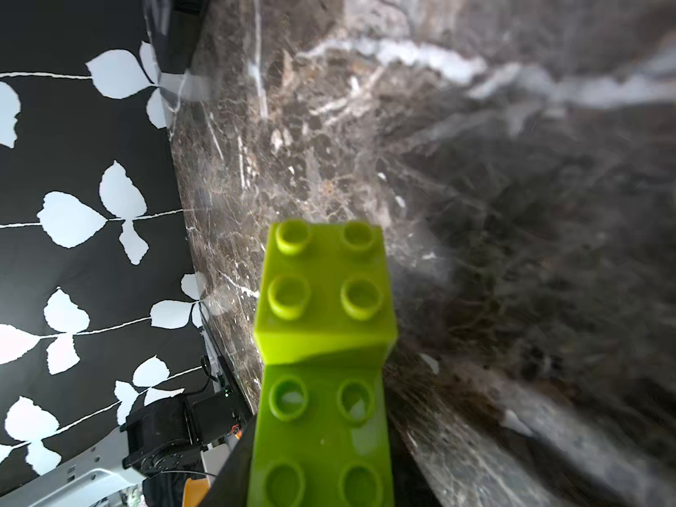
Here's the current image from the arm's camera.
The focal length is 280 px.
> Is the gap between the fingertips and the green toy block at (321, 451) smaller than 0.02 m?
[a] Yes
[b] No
b
